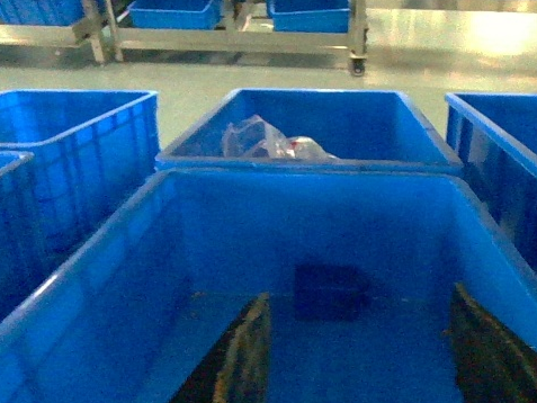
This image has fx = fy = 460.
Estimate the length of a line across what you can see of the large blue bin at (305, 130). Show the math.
Physical size ≈ 34.7 cm
Endpoints: (190, 128), (437, 133)
Size in pixels = √((437 − 190)² + (133 − 128)²) = 247 px
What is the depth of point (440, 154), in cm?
54.7
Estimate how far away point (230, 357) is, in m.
0.079
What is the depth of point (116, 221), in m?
0.375
